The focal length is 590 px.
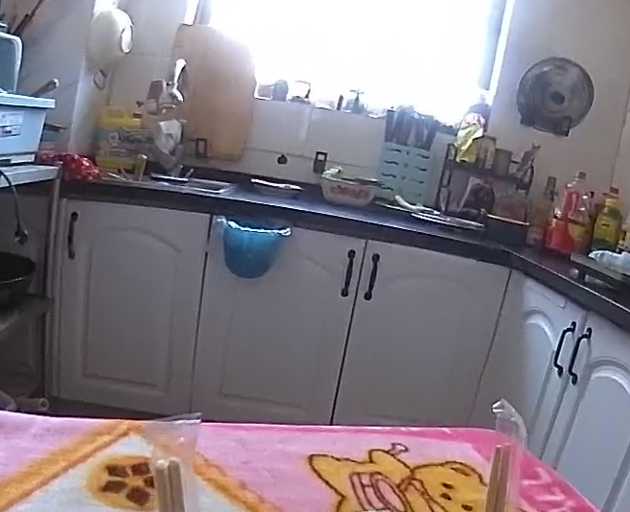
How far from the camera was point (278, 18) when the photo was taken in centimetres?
208.6

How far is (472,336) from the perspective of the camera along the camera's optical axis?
1.604 meters

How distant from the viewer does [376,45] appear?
6.919 feet

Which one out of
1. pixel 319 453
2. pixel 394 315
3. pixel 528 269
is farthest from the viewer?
pixel 394 315

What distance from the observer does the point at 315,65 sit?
210.6 cm

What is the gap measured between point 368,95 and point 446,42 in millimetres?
372

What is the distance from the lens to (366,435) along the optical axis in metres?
0.669

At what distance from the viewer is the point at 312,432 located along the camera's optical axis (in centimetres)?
65.4

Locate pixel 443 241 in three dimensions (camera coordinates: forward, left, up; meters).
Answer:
(1.560, -0.340, 0.045)

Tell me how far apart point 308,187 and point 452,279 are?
0.648 m

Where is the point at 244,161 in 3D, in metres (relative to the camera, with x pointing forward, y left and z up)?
(2.072, 0.250, 0.339)

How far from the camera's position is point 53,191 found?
1.449 metres

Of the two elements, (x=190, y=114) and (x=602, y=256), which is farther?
(x=190, y=114)

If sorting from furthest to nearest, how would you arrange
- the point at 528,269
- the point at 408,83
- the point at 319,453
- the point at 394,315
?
the point at 408,83 → the point at 394,315 → the point at 528,269 → the point at 319,453

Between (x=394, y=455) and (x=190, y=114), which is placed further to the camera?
(x=190, y=114)

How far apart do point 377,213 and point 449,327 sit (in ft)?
1.341

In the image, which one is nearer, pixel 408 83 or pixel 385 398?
pixel 385 398

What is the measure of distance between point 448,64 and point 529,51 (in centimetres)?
31.0

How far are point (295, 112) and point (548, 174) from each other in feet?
3.064

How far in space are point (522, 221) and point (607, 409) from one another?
1.042 m

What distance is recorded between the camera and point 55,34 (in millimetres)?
1652

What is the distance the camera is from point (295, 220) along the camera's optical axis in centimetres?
152.7

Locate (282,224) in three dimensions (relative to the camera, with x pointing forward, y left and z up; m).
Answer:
(1.522, 0.083, 0.081)
